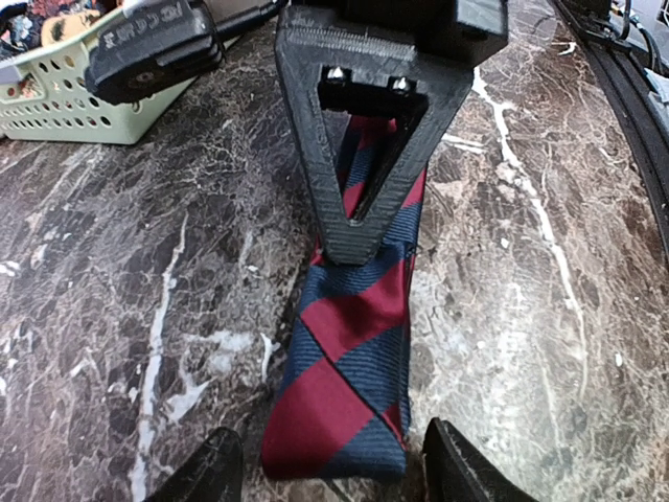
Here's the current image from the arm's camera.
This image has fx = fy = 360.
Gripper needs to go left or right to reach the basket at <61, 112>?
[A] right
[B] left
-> B
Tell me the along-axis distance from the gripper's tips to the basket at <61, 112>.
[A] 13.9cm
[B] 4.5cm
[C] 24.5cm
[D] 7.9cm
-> A
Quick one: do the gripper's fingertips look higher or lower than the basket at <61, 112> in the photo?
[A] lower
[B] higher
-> A
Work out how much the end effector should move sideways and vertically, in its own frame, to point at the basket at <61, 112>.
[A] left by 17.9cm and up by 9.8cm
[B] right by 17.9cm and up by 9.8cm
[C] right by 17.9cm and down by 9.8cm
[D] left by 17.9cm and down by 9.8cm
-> A
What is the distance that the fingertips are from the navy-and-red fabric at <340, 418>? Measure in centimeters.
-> 1.3cm
